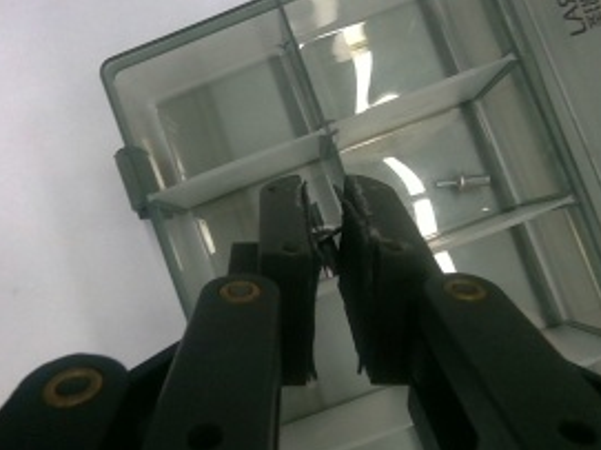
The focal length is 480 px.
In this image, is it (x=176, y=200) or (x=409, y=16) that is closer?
(x=176, y=200)

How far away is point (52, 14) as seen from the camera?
0.205 m

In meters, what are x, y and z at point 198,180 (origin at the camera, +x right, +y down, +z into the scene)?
(-0.033, -0.014, 0.156)

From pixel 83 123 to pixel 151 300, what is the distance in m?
0.081

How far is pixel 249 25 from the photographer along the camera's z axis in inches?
6.60

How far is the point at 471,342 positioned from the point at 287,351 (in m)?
0.032

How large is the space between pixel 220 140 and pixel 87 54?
0.229ft

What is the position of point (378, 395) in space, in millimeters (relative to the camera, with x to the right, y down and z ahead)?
(30, 67, 188)

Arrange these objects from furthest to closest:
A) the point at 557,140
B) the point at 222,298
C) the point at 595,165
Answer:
the point at 595,165 → the point at 557,140 → the point at 222,298

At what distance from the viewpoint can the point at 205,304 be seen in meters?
0.072

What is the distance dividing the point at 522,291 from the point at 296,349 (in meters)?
0.139

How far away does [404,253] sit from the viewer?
0.266 feet

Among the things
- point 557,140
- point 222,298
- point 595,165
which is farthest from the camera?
point 595,165

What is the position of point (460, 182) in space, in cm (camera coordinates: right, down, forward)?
(6.2, -1.7, 19.1)

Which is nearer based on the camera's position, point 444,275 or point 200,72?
point 444,275

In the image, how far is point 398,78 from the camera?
195 millimetres

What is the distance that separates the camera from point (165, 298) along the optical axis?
197mm

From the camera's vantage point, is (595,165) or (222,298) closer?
(222,298)

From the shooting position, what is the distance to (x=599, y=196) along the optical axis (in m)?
0.188

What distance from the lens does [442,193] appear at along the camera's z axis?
7.60 inches

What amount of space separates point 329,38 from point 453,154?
0.069m

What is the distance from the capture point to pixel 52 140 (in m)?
0.203

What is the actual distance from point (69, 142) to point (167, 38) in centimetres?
7.4
